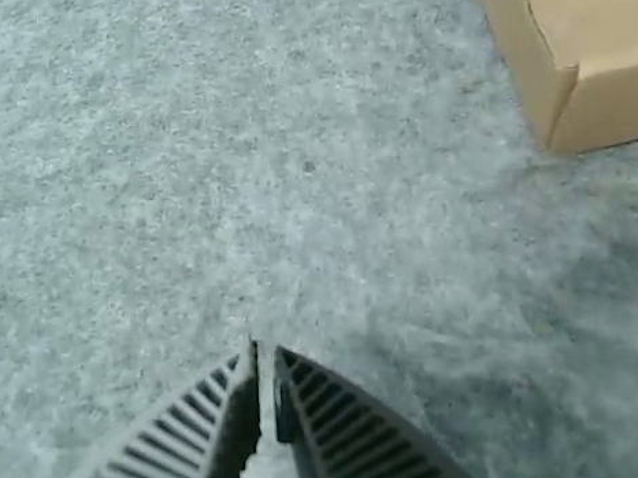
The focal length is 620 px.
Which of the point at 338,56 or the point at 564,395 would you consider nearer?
the point at 564,395

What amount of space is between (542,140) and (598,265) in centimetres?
4.2

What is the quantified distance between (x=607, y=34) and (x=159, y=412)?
7.05 inches

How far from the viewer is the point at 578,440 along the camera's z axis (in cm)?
15.6

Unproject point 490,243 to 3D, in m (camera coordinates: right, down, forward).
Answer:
(0.051, 0.001, 0.183)

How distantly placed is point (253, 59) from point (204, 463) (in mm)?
171

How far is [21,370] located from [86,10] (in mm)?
149

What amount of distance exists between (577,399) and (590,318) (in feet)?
0.07

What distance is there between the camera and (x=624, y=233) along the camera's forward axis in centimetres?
17.6

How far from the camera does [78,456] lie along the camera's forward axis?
175mm

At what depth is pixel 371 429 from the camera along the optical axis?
9.6cm

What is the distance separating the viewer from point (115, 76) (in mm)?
239

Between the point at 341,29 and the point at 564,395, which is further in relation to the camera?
the point at 341,29

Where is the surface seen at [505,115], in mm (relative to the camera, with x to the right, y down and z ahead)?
(61, -40, 203)

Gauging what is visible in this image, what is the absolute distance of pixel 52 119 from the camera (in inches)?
9.24

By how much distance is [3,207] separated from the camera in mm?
222

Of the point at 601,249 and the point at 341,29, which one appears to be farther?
the point at 341,29

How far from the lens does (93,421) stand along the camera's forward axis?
18.0 cm

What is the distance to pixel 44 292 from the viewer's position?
203 millimetres

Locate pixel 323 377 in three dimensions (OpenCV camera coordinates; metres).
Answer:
(0.001, 0.026, 0.114)

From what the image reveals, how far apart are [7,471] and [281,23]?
0.574ft
